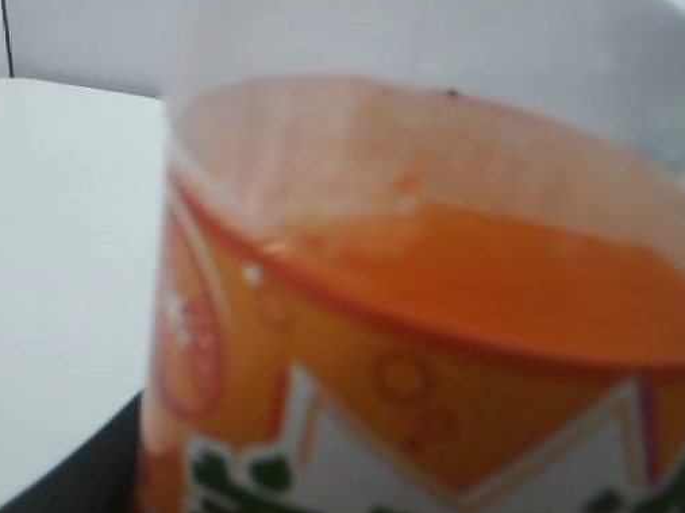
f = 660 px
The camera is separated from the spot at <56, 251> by 38.9 cm.
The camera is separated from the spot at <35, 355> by 31.0 cm.
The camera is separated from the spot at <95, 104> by 61.4 cm.
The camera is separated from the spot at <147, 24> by 62.4 cm.
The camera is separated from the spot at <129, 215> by 43.7 cm.
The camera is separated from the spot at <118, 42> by 63.7 cm.
